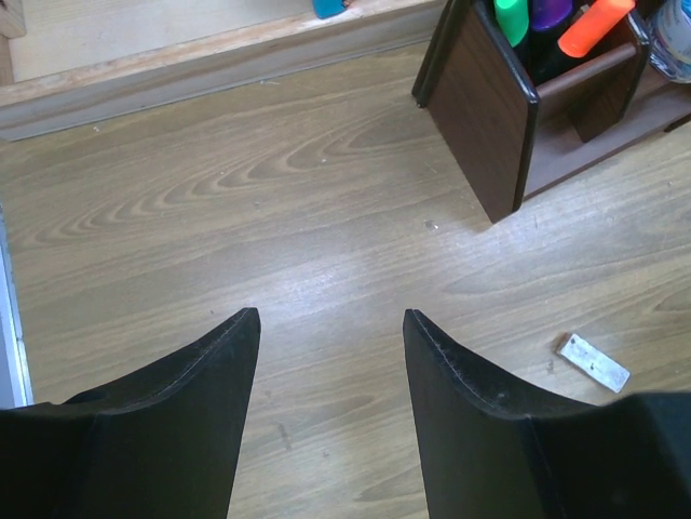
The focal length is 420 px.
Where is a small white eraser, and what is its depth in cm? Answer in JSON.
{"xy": [577, 350], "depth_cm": 33.7}
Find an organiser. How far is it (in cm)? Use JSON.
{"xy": [519, 137], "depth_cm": 26.0}
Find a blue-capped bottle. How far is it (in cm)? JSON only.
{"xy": [671, 24], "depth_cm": 26.2}
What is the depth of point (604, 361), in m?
0.335
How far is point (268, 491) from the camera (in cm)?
33.7
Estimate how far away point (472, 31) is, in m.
0.254
